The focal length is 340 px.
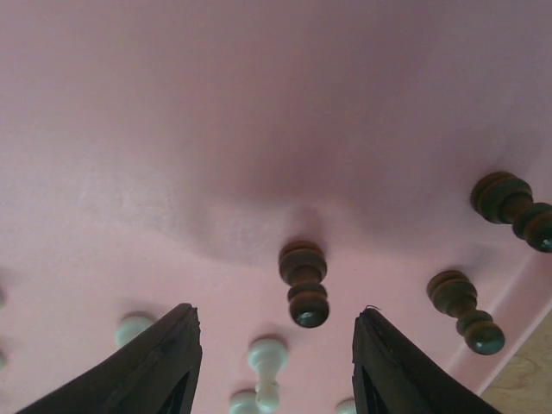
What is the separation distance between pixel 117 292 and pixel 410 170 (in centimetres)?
10.7

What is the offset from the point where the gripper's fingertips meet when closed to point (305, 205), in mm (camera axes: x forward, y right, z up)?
(11, 8, 34)

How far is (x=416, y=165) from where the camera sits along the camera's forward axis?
10.1 cm

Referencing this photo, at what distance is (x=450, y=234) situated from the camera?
4.42 inches

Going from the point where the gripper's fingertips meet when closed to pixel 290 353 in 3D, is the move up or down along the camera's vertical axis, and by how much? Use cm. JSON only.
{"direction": "down", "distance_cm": 2.5}

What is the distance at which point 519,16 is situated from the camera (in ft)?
0.277

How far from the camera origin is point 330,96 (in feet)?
0.301

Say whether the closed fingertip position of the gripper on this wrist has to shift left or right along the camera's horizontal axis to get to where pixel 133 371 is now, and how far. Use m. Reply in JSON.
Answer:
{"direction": "left", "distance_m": 0.025}

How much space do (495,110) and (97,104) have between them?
11.0cm

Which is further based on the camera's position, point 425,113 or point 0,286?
point 0,286

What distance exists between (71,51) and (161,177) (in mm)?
39

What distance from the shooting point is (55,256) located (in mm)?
111

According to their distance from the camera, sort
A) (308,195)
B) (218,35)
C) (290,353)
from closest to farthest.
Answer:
(218,35), (308,195), (290,353)

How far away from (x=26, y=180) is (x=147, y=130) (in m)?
0.041

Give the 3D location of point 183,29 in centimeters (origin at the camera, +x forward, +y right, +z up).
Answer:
(8.3, -2.3, 4.4)

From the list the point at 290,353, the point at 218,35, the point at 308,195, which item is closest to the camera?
the point at 218,35

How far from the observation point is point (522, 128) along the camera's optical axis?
9.7 centimetres

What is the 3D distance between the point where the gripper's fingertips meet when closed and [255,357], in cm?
4.2

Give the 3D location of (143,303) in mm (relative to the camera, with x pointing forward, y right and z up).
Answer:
(121, -48, -35)

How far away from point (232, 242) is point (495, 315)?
103 mm

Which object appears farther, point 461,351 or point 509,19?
point 461,351

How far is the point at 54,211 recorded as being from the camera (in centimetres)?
10.4

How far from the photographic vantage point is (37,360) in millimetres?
132

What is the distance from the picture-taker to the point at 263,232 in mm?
110

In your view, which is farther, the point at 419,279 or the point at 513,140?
the point at 419,279

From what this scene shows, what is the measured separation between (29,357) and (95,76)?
4.52 inches

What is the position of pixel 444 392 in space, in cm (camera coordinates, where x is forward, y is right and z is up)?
(5.3, 2.7, -3.0)
